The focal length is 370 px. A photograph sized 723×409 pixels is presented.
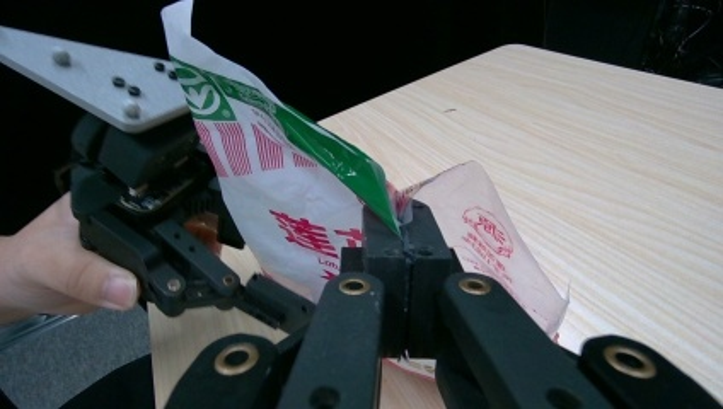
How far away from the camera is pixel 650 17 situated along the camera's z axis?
3.847 ft

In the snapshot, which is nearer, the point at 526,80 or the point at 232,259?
the point at 232,259

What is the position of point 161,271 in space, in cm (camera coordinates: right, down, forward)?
(-8.7, 3.0, 16.1)

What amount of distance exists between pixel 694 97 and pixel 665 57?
4.747 feet

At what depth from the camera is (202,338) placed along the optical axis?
27.1 cm

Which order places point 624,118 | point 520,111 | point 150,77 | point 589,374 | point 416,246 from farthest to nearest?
point 520,111 → point 624,118 → point 150,77 → point 416,246 → point 589,374

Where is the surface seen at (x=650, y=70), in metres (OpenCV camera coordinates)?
(1.116, -0.514, 1.417)

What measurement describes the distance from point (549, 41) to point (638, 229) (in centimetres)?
133.3

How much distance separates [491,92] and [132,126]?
1.450 feet

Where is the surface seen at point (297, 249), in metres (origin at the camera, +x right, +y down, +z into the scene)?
(-0.023, 0.017, 0.137)

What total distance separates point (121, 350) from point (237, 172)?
1.242 metres

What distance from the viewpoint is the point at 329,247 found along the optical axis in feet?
0.423

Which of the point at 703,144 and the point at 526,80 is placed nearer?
the point at 703,144

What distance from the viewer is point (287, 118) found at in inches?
3.90

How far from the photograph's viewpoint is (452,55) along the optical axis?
59.60 inches

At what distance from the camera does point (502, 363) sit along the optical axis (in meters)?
0.052

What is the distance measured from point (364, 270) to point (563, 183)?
30.4cm

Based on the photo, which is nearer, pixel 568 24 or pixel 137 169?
pixel 137 169

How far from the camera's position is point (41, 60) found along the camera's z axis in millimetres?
133

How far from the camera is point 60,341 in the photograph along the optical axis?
44.72 inches

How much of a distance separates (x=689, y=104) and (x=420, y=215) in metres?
0.439

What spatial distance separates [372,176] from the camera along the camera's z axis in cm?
9.6

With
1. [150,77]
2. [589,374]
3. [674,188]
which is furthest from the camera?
[674,188]
